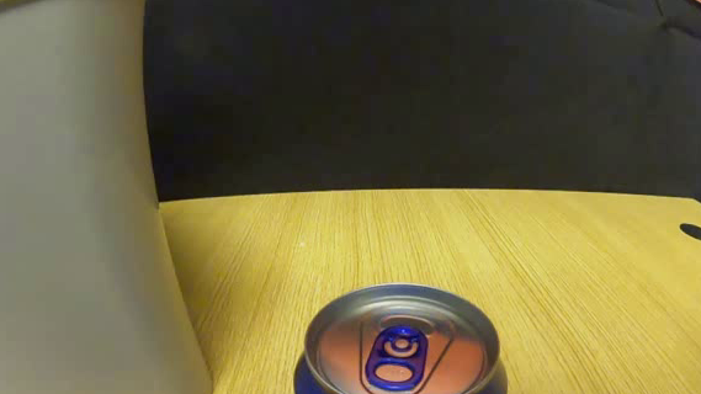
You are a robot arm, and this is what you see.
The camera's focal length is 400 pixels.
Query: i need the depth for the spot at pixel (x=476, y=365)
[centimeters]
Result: About 9.0 cm.
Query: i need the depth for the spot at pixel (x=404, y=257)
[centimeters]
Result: About 34.5 cm.
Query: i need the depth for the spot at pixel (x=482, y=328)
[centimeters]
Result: About 10.1 cm.
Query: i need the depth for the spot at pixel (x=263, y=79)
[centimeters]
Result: About 40.4 cm.
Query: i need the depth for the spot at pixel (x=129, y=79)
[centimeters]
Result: About 13.3 cm.
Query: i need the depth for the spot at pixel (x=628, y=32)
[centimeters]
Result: About 36.2 cm.
